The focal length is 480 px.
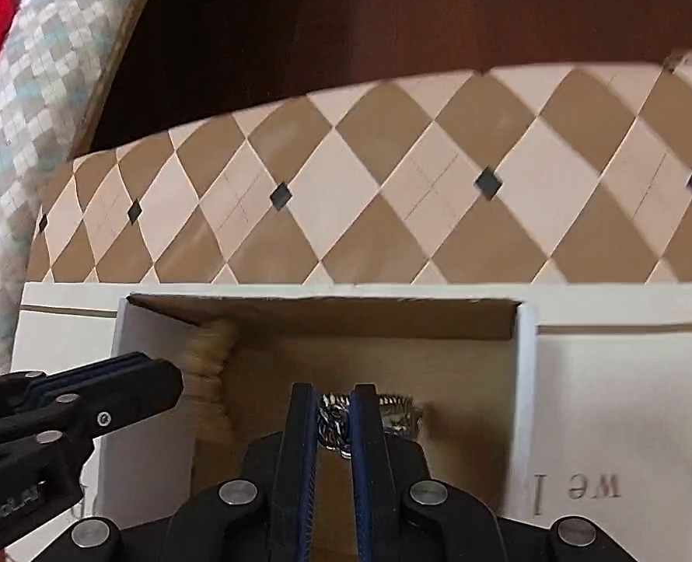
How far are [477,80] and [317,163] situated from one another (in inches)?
4.30

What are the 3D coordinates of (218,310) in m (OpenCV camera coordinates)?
(-0.060, 0.014, 0.221)

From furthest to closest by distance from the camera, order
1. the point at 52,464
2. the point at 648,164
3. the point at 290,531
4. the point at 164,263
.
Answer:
the point at 164,263
the point at 648,164
the point at 52,464
the point at 290,531

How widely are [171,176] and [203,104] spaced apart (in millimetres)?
743

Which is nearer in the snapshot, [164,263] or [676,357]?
[676,357]

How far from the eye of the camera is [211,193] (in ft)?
0.985

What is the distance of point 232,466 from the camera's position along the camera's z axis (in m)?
0.247

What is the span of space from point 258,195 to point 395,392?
144 millimetres

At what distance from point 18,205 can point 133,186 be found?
19.6cm

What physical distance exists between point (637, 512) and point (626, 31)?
87.0 centimetres

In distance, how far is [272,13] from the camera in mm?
979

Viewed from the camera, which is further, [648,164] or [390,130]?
[390,130]

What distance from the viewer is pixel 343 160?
0.274m

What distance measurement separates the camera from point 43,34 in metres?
0.456

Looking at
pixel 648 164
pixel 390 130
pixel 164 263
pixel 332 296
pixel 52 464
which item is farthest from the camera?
pixel 164 263

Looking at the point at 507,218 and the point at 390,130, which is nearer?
the point at 507,218

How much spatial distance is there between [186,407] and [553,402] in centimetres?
19.3

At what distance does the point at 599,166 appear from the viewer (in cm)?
22.5

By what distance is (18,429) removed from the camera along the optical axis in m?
0.102

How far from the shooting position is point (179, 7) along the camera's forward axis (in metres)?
1.116

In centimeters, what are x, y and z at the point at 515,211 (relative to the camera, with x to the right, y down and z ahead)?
(8.7, -3.6, 23.5)

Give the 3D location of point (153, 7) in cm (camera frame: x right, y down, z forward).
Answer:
(-56.2, -80.7, 116.5)

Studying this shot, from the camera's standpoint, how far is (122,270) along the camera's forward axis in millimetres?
312
